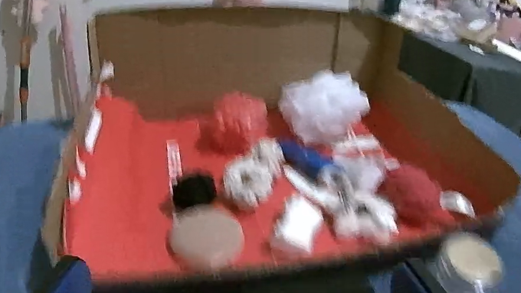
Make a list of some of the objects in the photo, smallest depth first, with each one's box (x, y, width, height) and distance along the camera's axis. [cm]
beige round lid: [442, 234, 61, 53]; 16.3 cm
beige round lid: [169, 205, 75, 65]; 25.8 cm
black pom-pom: [172, 172, 45, 40]; 27.9 cm
red yarn ball: [380, 164, 75, 63]; 28.5 cm
white plastic bag: [333, 154, 53, 40]; 31.8 cm
blue tube: [279, 139, 56, 42]; 33.2 cm
red yarn ball: [205, 93, 63, 62]; 34.7 cm
white plastic bag: [278, 70, 91, 75]; 36.9 cm

